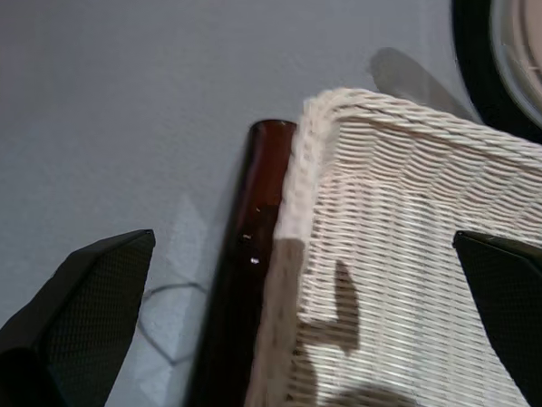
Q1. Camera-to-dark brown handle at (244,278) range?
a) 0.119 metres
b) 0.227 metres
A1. b)

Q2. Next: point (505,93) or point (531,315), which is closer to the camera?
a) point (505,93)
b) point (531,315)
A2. b)

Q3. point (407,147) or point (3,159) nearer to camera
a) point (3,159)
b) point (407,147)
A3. b)

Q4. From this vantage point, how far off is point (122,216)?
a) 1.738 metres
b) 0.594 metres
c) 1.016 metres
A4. b)

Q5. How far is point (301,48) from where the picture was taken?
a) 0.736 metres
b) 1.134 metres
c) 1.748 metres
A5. a)

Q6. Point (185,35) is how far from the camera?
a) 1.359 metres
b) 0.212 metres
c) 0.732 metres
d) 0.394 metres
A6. c)

